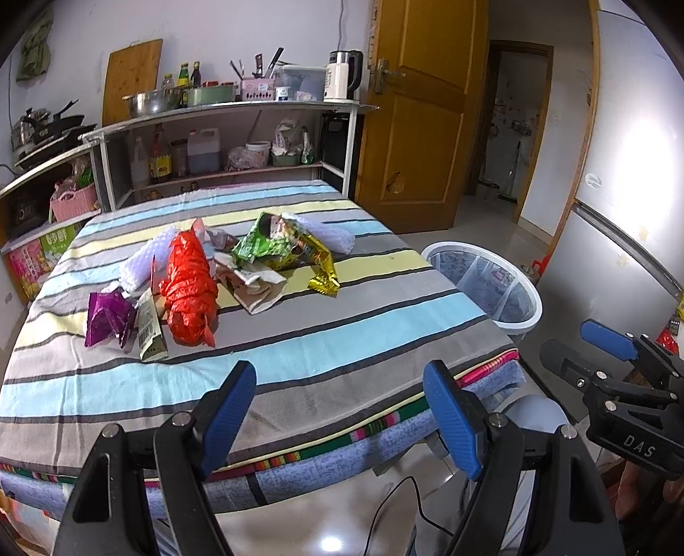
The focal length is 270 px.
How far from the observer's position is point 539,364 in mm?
760

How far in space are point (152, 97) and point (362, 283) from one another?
44.71 inches

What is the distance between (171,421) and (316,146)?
1.492 metres

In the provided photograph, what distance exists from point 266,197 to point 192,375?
41.1 centimetres

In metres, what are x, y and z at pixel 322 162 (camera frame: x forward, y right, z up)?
(1.329, -0.102, 0.609)

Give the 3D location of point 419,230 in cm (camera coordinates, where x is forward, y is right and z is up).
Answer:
(167.3, 49.9, 30.8)

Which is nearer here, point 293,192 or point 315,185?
point 293,192

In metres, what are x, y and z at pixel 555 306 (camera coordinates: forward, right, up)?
(0.694, 0.713, -0.083)

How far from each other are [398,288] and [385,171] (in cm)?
118.0

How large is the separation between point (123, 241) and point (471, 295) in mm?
683

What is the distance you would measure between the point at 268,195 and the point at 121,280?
1.138 feet

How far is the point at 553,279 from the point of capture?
0.696 meters

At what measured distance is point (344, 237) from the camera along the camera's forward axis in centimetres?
33.4

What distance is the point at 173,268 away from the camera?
216mm

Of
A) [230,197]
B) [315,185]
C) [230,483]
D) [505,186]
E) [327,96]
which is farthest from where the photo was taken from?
[505,186]

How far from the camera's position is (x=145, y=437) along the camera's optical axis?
0.057 metres

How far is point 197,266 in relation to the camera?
0.221 m

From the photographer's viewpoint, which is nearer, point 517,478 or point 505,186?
point 517,478

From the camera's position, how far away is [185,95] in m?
0.792

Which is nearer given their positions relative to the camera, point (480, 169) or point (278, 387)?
point (278, 387)

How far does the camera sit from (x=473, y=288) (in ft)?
1.754

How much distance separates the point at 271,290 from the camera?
0.866ft

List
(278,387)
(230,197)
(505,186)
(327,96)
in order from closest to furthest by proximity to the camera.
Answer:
1. (278,387)
2. (230,197)
3. (327,96)
4. (505,186)
